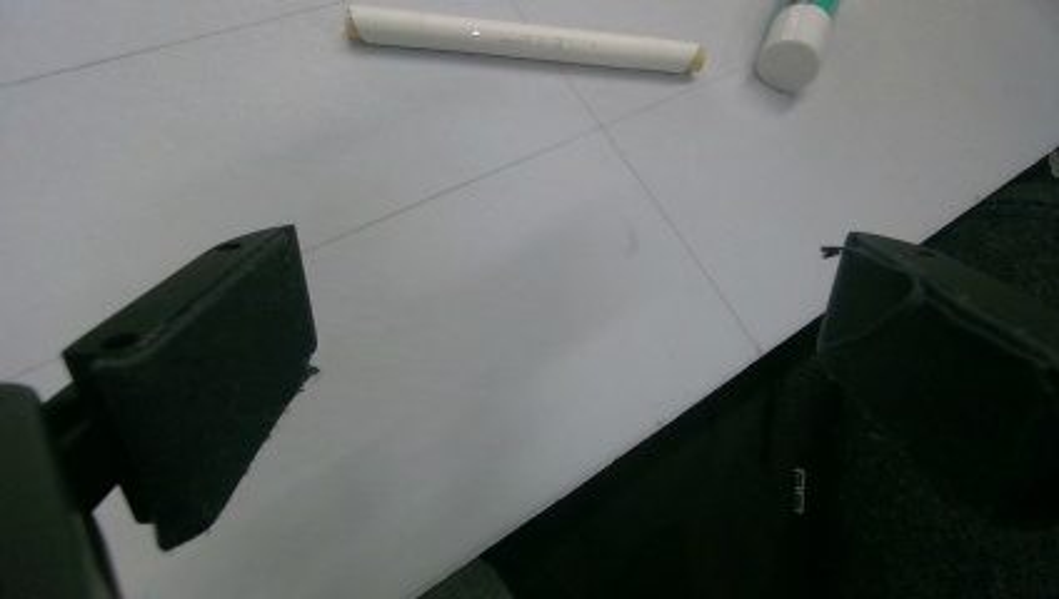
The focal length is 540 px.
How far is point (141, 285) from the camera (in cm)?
15.8
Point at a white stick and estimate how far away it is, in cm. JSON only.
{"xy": [550, 48], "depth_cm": 21.8}
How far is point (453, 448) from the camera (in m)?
0.162
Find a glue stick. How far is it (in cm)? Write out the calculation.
Pixel: (800, 31)
Edge pixels: (767, 33), (823, 49)
Apparent size = √((823 - 767)² + (49 - 33)²) = 58 px
Actual size ≈ 2.4 cm
Distance from the camera = focal length × actual size / apparent size = 540 × 2.4 / 58 = 22.3 cm
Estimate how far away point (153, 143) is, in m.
0.175
